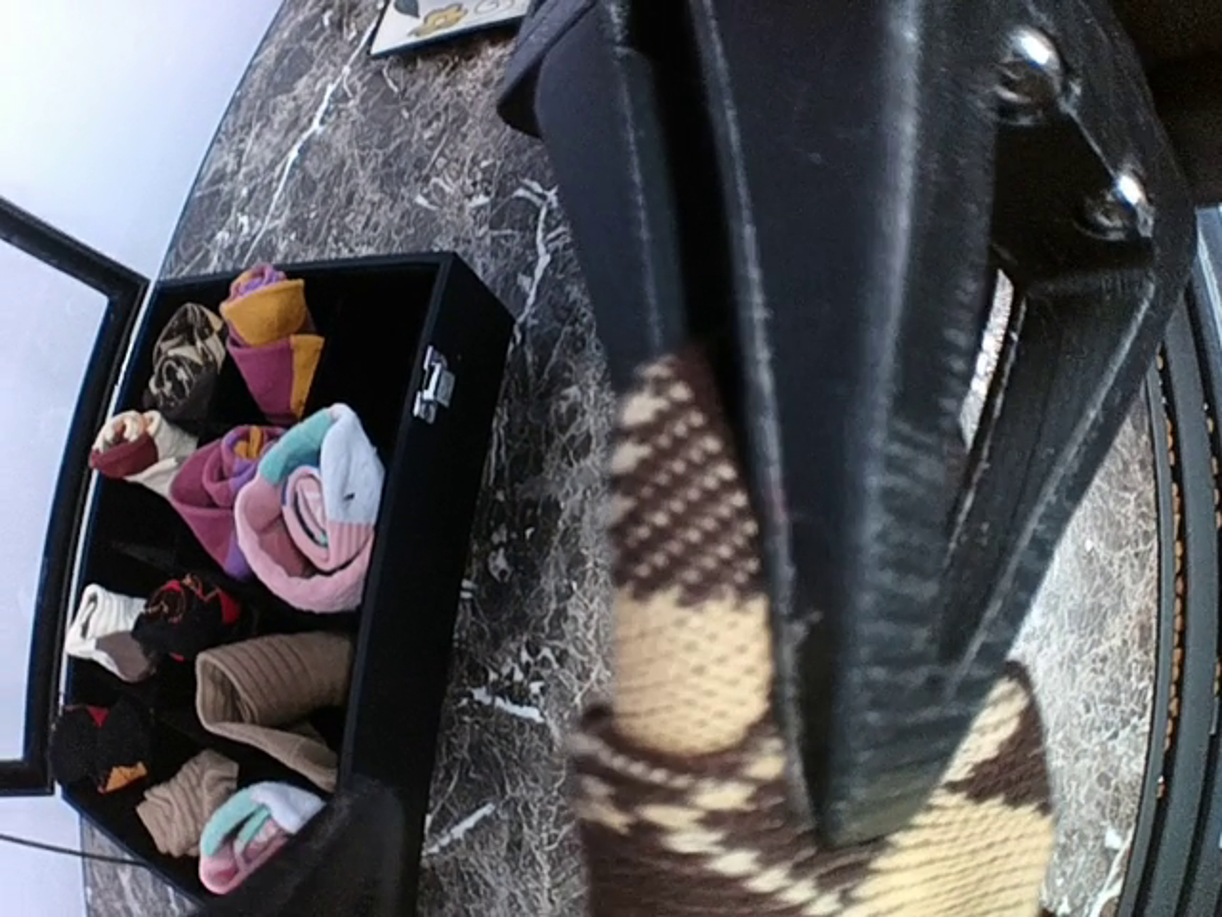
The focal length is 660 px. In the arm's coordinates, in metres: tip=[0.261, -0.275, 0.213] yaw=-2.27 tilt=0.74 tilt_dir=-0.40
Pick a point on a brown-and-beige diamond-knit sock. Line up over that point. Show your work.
Brown-and-beige diamond-knit sock: pixel (690, 826)
Where the gripper would land: (724, 699)
Gap right in the image: about 0.020 m (measured parallel to the ground, though from here the point appears left of the landing spot)
Gap up in the image: about 0.013 m (measured parallel to the ground, though from here the point appears below the landing spot)
Image right, in the arm's axes = (cos(yaw), sin(yaw)) = (cos(-2.27), sin(-2.27)) = (-0.644, -0.765)
Image up, in the arm's axes = (-sin(yaw), cos(yaw)) = (0.765, -0.644)
Move = gap right * image right + gap up * image up = 0.020 * (-0.644, -0.765) + 0.013 * (0.765, -0.644) = (-0.003, -0.024) m
Goal = tip + move = (0.261, -0.275) + (-0.003, -0.024) = (0.258, -0.299) m
Length of the move = sqrt((-0.003)^2 + (-0.024)^2) = 0.024 m
Lined up already (within 0.02 m)? 0.024 >= 0.02, so no
